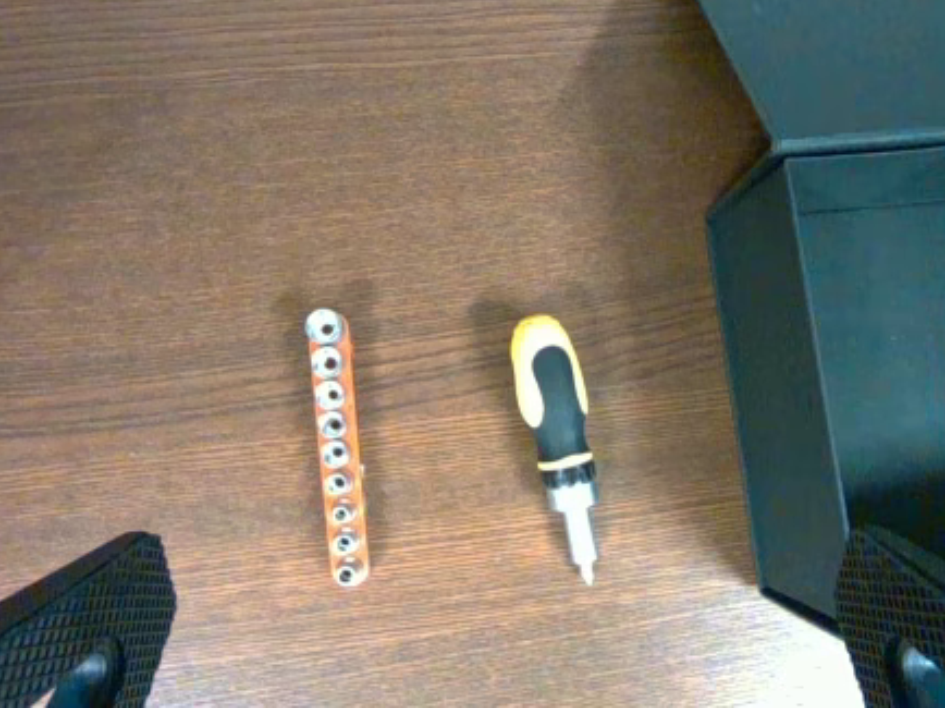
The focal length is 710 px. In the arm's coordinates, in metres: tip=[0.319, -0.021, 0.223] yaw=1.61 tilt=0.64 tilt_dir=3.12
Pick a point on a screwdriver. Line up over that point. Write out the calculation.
Screwdriver: at (554, 404)
Spot straight below the gripper: (485, 484)
Offset right in the image ≈ 0.028 m
Offset up in the image ≈ 0.035 m
Image right, in the arm's axes = (cos(yaw), sin(yaw)) = (cos(1.61), sin(1.61)) = (-0.039, 0.999)
Image up, in the arm's axes = (-sin(yaw), cos(yaw)) = (-0.999, -0.039)
Move = offset right * image right + offset up * image up = 0.028 * (-0.039, 0.999) + 0.035 * (-0.999, -0.039) = (-0.036, 0.027) m
Target = tip + move = (0.319, -0.021) + (-0.036, 0.027) = (0.283, 0.006) m
Length of the move = sqrt((-0.036)^2 + 0.027^2) = 0.045 m
Lined up before moving (within 0.02 m)? 0.045 >= 0.02, so no
